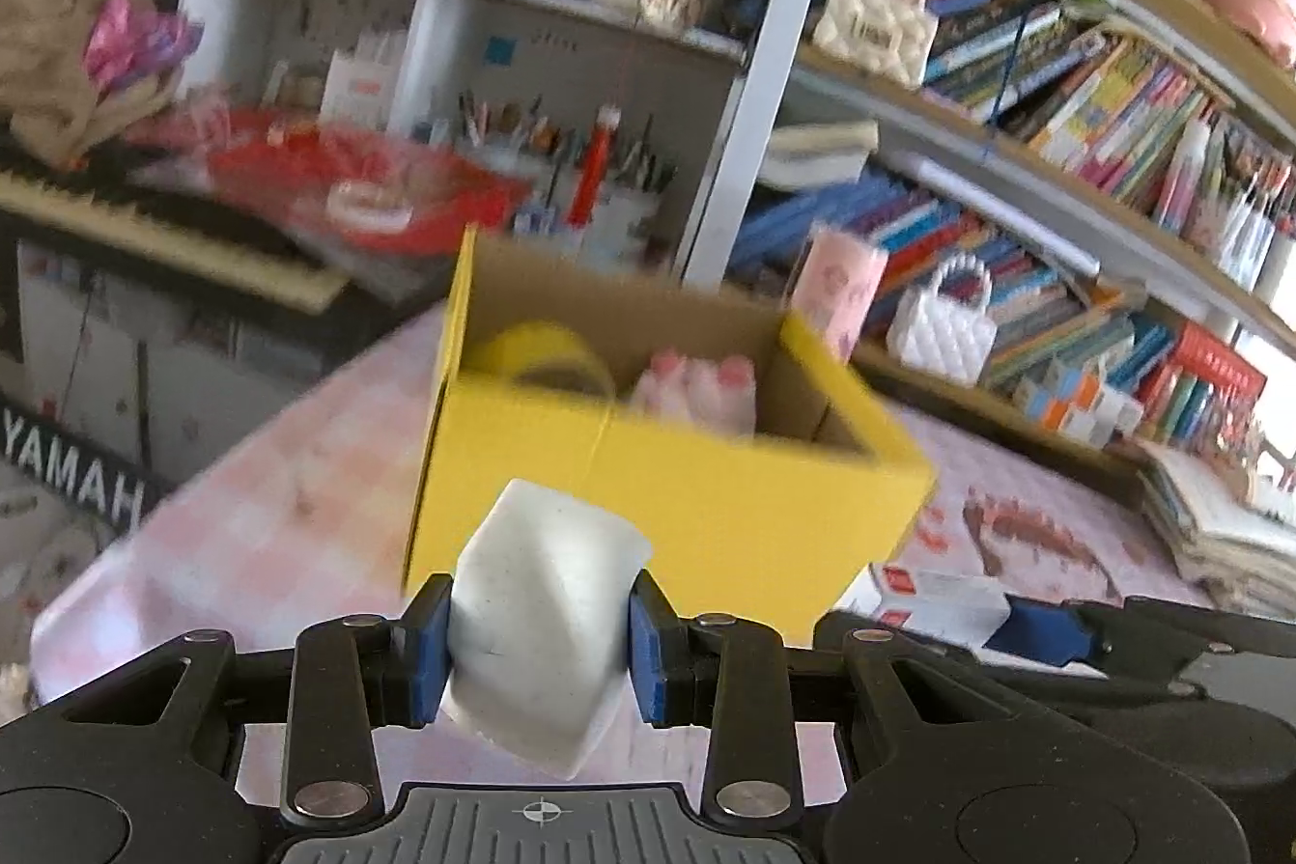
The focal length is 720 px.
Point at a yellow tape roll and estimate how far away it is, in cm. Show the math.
Location: (545, 355)
Edge pixels: (483, 344), (604, 364)
Apparent size = sqrt((604 - 483)**2 + (364 - 344)**2) = 123 px
True size ~ 7.3 cm
Distance = focal length * true size / apparent size = 720 * 7.3 / 123 = 42.7 cm
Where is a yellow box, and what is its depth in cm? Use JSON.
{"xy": [765, 525], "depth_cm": 32.1}
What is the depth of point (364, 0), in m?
1.015
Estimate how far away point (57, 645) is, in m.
0.306
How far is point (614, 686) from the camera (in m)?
0.124
